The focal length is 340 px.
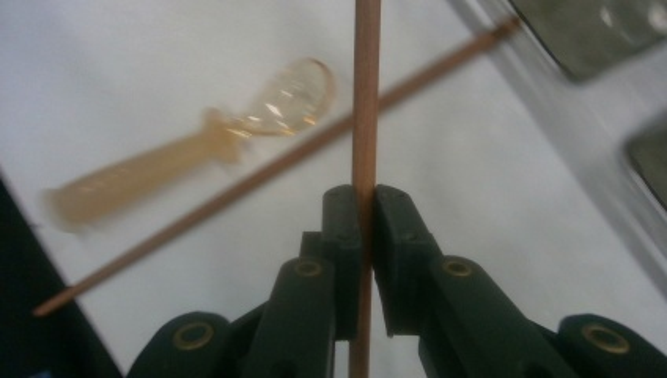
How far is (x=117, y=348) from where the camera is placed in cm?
15.1

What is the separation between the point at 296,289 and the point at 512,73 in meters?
0.154

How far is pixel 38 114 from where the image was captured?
15.7cm

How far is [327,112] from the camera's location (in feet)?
0.522

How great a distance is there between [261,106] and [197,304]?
0.310ft

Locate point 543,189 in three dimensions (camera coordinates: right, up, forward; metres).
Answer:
(0.098, 0.000, 0.158)

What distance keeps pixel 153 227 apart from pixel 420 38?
152mm

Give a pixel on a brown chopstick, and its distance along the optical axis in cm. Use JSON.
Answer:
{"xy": [364, 95], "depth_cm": 8.5}

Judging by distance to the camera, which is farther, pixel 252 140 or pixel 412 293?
pixel 252 140

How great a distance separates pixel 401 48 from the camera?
16.2 cm

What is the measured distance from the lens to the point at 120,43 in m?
0.160

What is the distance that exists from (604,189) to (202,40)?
0.661ft

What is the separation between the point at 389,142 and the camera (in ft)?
0.521

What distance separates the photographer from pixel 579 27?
0.138m

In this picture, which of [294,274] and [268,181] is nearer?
[294,274]

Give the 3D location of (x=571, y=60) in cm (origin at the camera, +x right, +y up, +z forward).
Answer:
(10.6, 5.7, 15.0)

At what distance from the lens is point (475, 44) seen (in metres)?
0.161
